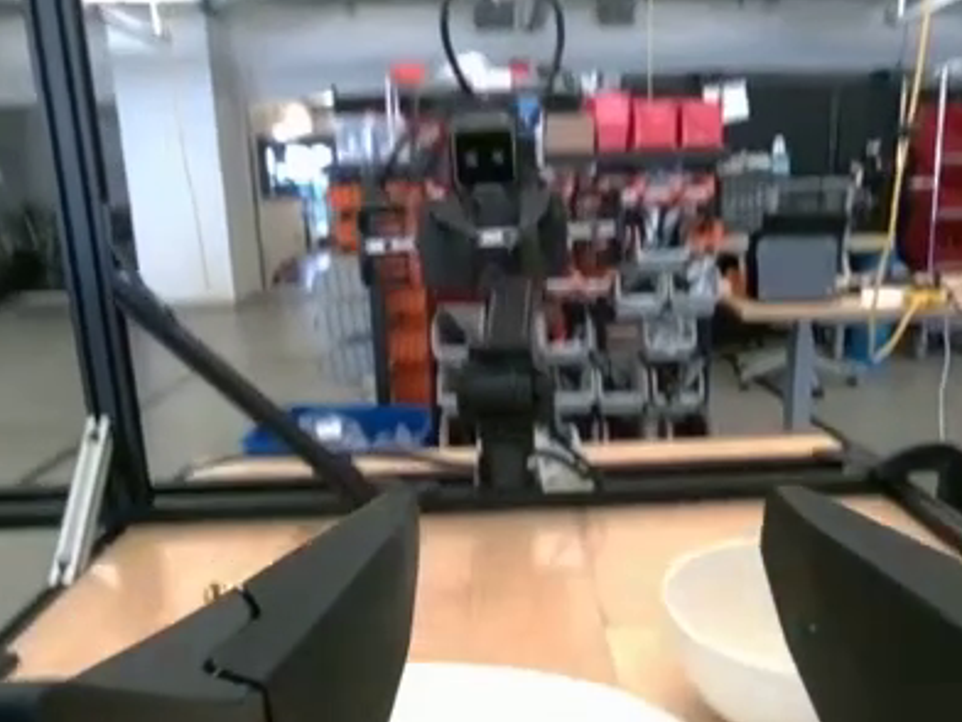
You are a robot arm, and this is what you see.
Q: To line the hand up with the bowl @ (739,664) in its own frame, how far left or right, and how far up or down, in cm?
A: Right: 10.1 cm, then down: 20.9 cm.
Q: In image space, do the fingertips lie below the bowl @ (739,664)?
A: No.
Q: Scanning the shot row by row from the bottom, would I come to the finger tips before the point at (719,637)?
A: No.
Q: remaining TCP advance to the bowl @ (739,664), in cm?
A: Roughly 21.7 cm.
